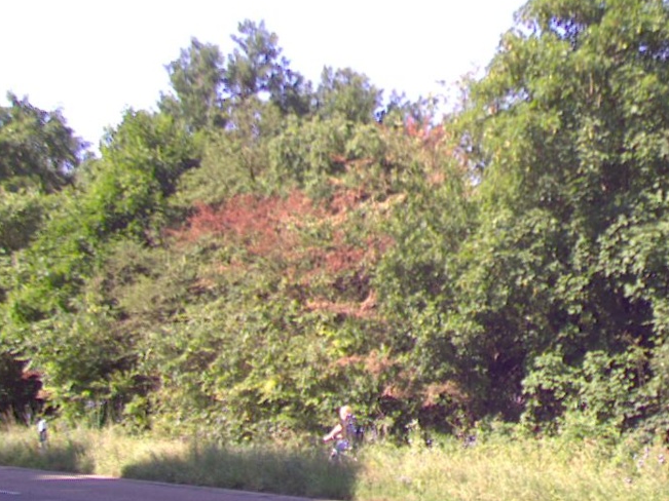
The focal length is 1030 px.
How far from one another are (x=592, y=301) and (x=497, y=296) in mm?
1984

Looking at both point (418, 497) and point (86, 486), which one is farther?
point (86, 486)

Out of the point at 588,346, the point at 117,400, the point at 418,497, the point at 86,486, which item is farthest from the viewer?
the point at 117,400

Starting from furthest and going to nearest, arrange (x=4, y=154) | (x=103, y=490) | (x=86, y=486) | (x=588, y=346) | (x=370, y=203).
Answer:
(x=4, y=154) → (x=370, y=203) → (x=588, y=346) → (x=86, y=486) → (x=103, y=490)

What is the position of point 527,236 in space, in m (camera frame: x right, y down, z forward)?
(4.36, -0.31, 22.90)

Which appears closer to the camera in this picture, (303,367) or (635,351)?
(635,351)

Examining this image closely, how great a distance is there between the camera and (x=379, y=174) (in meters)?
28.0

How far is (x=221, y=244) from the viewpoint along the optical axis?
31.1 meters

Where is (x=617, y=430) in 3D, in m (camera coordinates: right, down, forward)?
(5.63, 3.46, 19.72)

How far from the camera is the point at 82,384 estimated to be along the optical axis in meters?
32.7

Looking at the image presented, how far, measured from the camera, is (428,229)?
85.5ft

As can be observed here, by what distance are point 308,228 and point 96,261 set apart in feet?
36.1

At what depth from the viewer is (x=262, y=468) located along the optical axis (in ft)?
58.1

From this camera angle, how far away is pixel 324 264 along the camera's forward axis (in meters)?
27.5

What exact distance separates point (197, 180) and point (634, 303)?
18.2m

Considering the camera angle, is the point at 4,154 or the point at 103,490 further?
the point at 4,154

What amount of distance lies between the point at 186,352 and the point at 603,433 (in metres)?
12.8

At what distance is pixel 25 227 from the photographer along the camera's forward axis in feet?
144

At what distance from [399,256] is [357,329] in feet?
6.40

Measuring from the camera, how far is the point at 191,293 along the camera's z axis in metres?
33.7

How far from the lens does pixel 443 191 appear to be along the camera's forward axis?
24533 mm

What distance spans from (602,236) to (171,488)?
9535 mm

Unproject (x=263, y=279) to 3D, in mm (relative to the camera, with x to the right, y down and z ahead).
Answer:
(-1882, 823, 28935)
